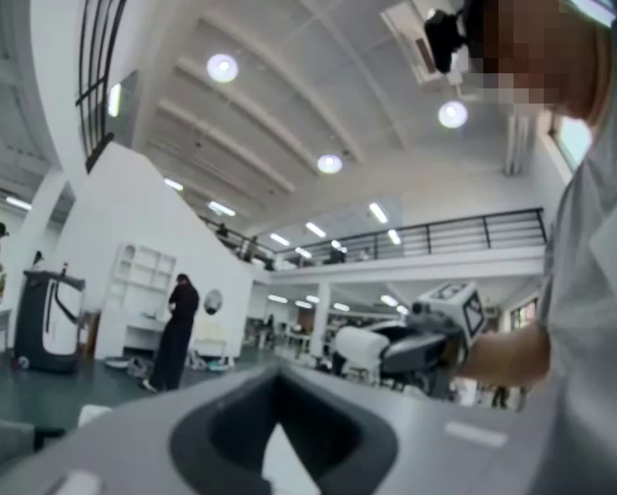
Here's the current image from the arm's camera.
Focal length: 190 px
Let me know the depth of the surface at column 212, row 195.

7.56 metres

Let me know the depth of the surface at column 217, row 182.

7.05 metres

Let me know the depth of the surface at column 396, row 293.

5.47 metres

